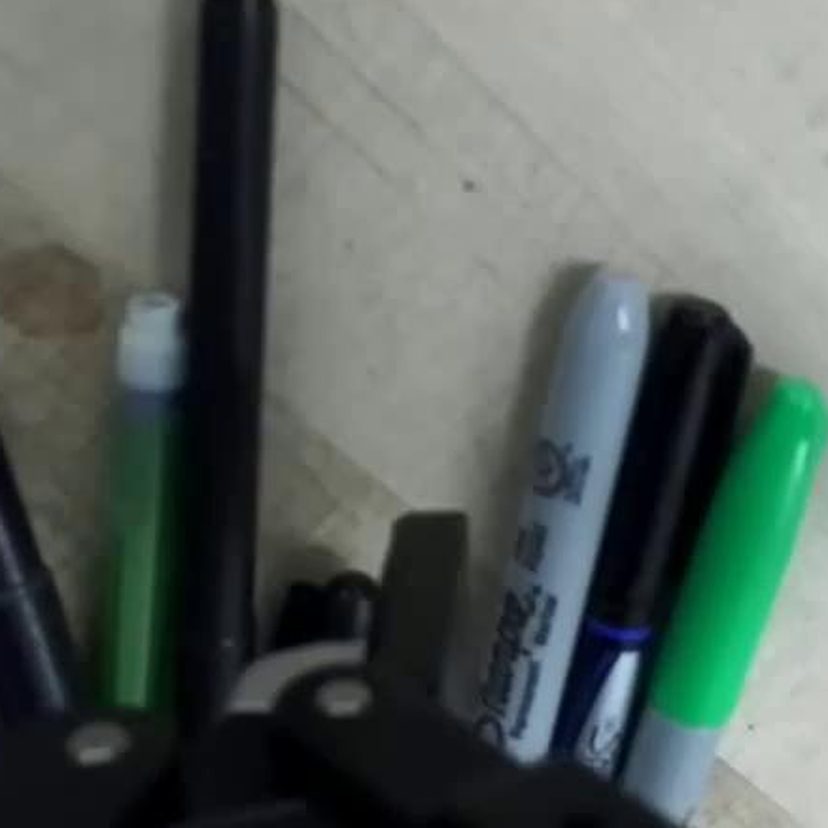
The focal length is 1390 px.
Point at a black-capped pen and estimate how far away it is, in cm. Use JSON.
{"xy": [664, 460], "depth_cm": 17.6}
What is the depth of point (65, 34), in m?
0.151
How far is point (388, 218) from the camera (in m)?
0.165
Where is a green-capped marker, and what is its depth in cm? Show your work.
Position in the image: (743, 543)
Opposite edges: (686, 582), (771, 612)
Size in the image = sqrt((771 - 686)^2 + (612 - 582)^2) = 90 px
True size ≈ 1.2 cm
Depth = focal length * true size / size in the image = 1390 * 1.2 / 90 = 18.5 cm
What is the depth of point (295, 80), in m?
0.157
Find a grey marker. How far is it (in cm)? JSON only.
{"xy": [562, 503], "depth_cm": 17.6}
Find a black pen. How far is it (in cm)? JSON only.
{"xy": [229, 309], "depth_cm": 15.9}
